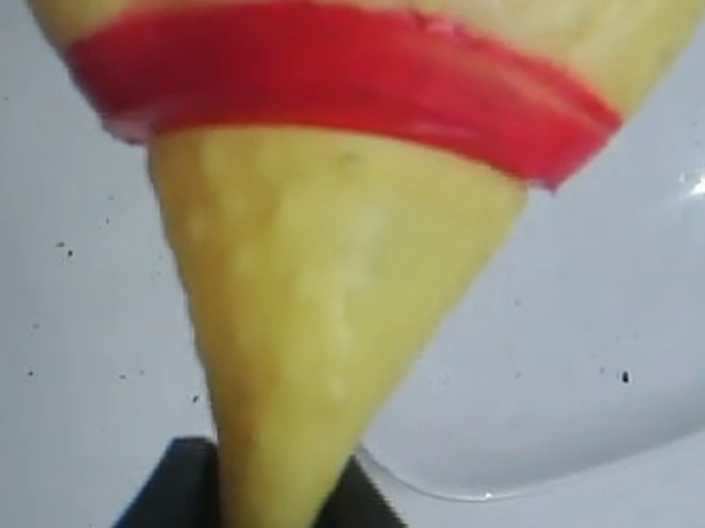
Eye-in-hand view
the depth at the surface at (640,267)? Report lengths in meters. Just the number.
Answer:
0.336
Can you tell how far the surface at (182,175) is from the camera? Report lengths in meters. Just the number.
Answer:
0.095
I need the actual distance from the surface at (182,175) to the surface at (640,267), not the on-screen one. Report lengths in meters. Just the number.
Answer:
0.262
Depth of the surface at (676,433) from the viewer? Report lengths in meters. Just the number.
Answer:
0.321
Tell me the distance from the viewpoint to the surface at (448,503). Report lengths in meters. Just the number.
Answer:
0.311
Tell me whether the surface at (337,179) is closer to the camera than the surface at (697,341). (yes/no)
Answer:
Yes
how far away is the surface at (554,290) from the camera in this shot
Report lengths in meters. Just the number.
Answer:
0.331
